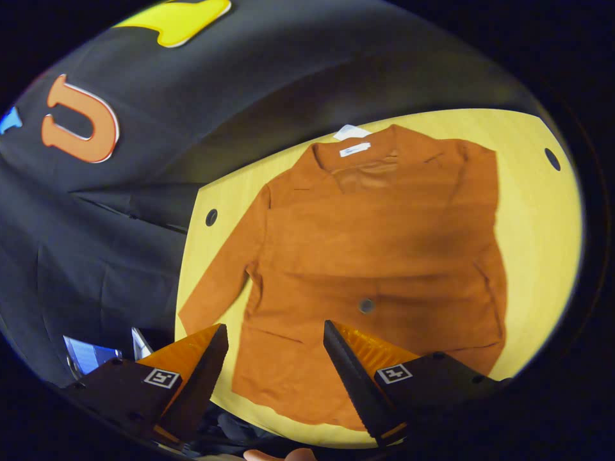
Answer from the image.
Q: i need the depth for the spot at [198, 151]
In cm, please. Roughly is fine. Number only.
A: 37
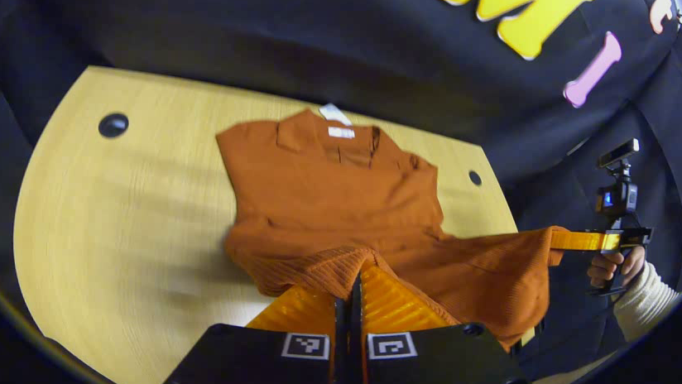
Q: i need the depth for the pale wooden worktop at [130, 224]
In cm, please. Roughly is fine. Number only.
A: 28
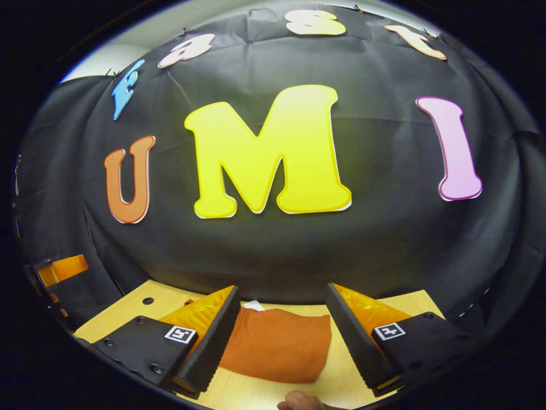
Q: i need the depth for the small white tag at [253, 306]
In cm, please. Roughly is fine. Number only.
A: 49
